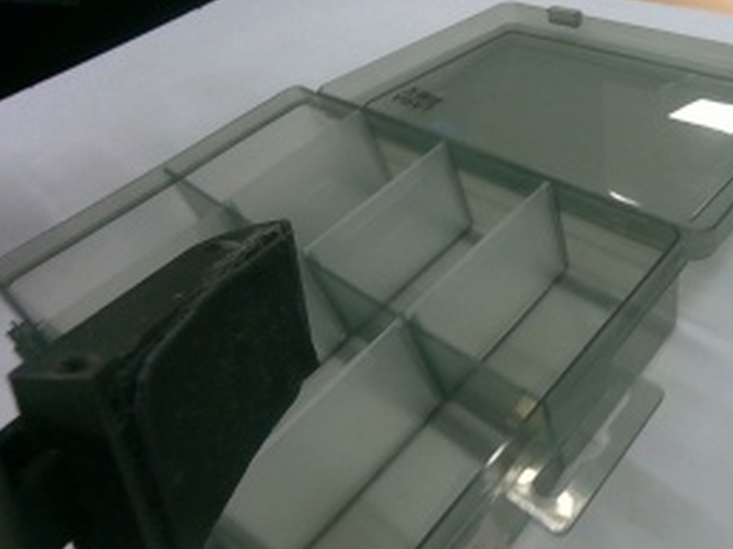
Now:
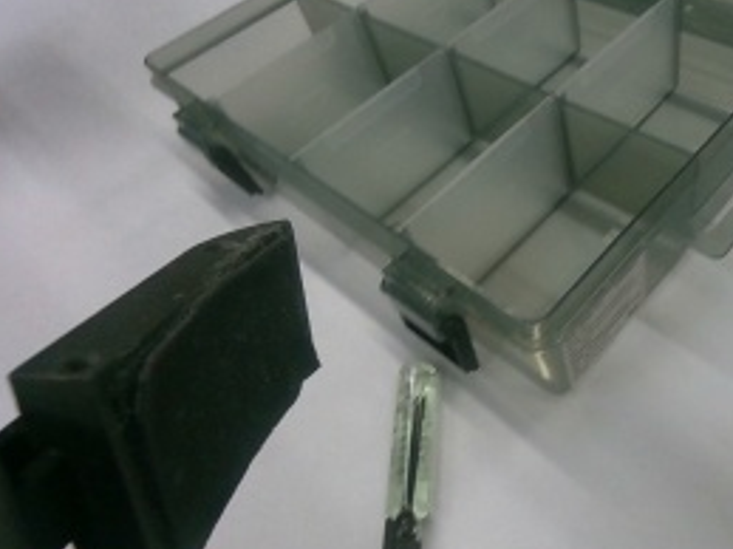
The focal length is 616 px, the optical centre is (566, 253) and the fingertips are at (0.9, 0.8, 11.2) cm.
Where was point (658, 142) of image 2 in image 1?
[504, 382]
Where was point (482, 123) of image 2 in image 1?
[354, 322]
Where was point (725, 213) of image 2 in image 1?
[575, 469]
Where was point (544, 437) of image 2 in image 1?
out of view
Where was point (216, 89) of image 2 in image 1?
[59, 300]
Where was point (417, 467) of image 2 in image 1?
out of view
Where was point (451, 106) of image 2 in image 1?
[321, 304]
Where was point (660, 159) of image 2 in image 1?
[511, 398]
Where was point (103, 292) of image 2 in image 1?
out of view
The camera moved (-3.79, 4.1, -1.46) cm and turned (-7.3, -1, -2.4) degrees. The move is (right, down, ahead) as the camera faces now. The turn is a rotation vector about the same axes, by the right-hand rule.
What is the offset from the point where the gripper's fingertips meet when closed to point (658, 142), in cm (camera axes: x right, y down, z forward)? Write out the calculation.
Same point in image 1: (504, 382)
Lens distortion: small
Without the rotation = (504, 382) rotated by (7.3, 1, 2.4) degrees = (512, 299)
Parallax in y = 299 - 142 = 157 px
Pixels from centre = 299 - 253 = 46 px
Depth = (focal length * move down - pixels from centre * move ahead) / parallax = (616 * 4.1 - 46 * (-1.46)) / 157 = (2525.6 - (-67.16)) / 157 = 2592.76 / 157 = 16.5 cm
Right of the camera = (x - centre x) * depth / focal length = (658 - 566) * 16.5 / 616 = 2.5 cm
Down from the camera = (y - centre y) * depth / focal length = (142 - 253) * 16.5 / 616 = -3.0 cm
From the fingertips = (right, down, depth) - fingertips = (2.5, -3.0, 16.5) - (0.9, 0.8, 11.2) = (1.6, -3.8, 5.3) cm
Between the fingers? no
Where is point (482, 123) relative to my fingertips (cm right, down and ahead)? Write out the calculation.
Same point in image 1: (354, 322)
Lens distortion: small
Without the rotation = (354, 322) rotated by (7.3, 1, 2.4) degrees = (366, 234)
Parallax in x = 366 - 482 = -116 px
Pixels from centre = 366 - 566 = -200 px
Depth = (focal length * move right - pixels from centre * move ahead) / parallax = (616 * (-3.79) - (-200) * (-1.46)) / (-116) = (-2334.64 - 292) / (-116) = -2626.64 / (-116) = 22.6 cm
Right of the camera = (x - centre x) * depth / focal length = (482 - 566) * 22.6 / 616 = -3.1 cm
Down from the camera = (y - centre y) * depth / focal length = (123 - 253) * 22.6 / 616 = -4.8 cm
From the fingertips = (right, down, depth) - fingertips = (-3.1, -4.8, 22.6) - (0.9, 0.8, 11.2) = (-4.0, -5.6, 11.4) cm
Between the fingers? no
